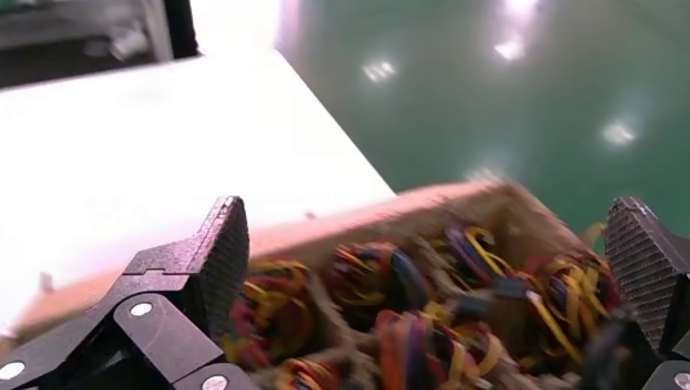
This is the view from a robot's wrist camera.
Determine the distance from the point at (286, 191) to the box seen at (419, 317).
Answer:
51.5 cm
What distance is there between the white desk seen at (135, 165) and the point at (313, 125)?
Answer:
28.5 cm
Need to know if the point at (479, 254) is further from the camera than the box seen at (419, 317).
Answer:
Yes
Estimate the camera's range to the white desk seen at (135, 165).
Answer:
85.6 cm
Does the point at (323, 202) or the point at (196, 104) sit farther from the camera?
Answer:
The point at (196, 104)
Depth of the point at (350, 305) from the viewer?
Answer:
43.3 cm
How far into the scene is the point at (286, 191), counting from the camera?
Answer:
83.4 cm
